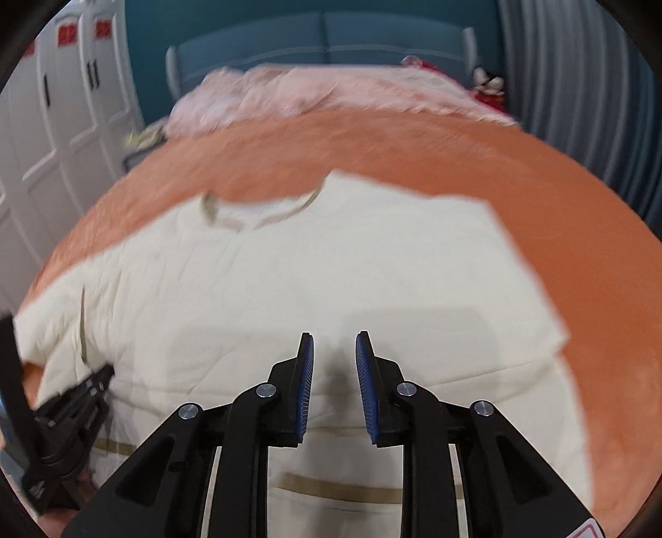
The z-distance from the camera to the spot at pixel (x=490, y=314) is 6 in.
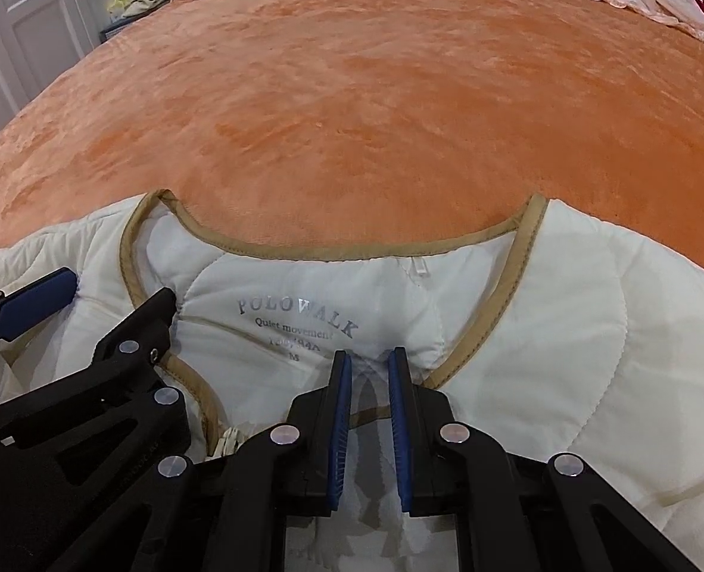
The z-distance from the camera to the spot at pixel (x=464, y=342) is 4 in.
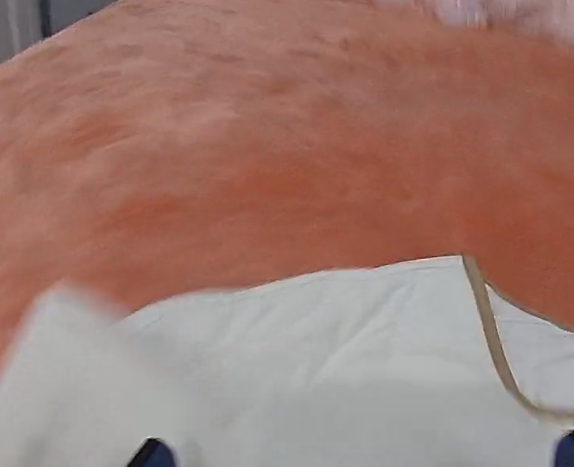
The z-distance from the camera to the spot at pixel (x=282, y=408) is 6 in.
